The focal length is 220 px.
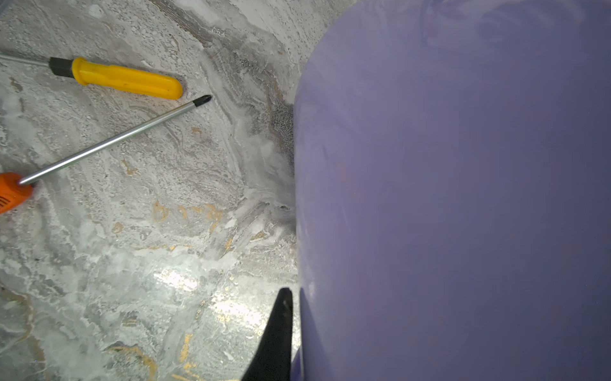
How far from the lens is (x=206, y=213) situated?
184 mm

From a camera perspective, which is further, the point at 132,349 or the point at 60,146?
the point at 132,349

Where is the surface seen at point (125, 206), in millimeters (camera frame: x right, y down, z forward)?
(-142, 11, 167)

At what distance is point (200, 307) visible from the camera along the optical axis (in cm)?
18.6

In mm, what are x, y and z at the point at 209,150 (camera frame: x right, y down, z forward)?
(-82, -32, 182)

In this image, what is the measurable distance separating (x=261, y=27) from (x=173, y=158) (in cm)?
13.5

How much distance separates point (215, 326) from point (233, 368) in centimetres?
4.0

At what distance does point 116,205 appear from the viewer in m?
0.165

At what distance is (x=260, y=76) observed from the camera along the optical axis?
19.1cm

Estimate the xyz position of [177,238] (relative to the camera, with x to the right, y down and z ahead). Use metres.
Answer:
(-0.107, 0.037, 0.179)

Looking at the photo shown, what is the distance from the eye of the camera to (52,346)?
16.4cm

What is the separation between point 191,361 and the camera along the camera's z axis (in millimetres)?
186

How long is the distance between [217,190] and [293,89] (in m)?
0.111

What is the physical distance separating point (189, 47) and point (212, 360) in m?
0.253

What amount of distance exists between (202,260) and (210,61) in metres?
0.161

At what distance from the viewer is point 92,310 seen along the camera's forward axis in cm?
16.7

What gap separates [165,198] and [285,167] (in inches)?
4.04

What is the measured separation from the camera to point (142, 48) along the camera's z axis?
16.8 centimetres

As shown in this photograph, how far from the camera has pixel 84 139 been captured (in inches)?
6.18
